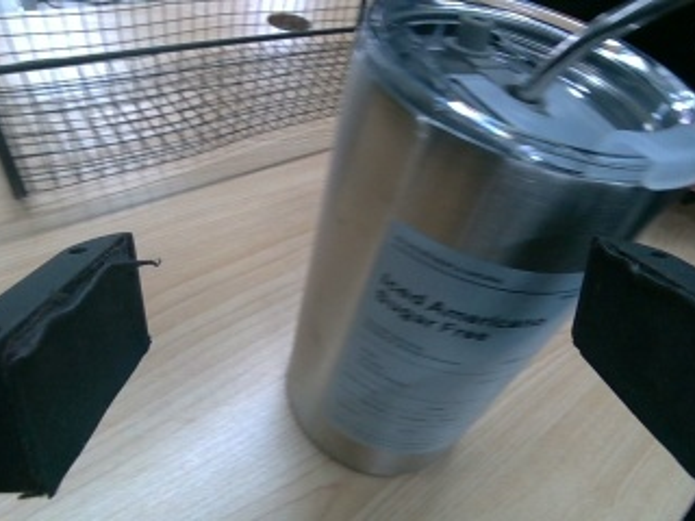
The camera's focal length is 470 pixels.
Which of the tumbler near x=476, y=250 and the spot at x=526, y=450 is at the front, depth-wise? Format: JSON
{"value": "tumbler near x=476, y=250"}

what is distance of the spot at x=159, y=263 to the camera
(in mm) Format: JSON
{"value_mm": 264}

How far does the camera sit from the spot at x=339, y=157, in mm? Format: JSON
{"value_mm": 129}

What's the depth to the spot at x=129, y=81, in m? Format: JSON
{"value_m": 0.384}

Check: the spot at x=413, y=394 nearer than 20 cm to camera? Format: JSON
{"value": true}

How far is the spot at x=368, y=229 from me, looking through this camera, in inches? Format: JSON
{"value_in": 4.9}

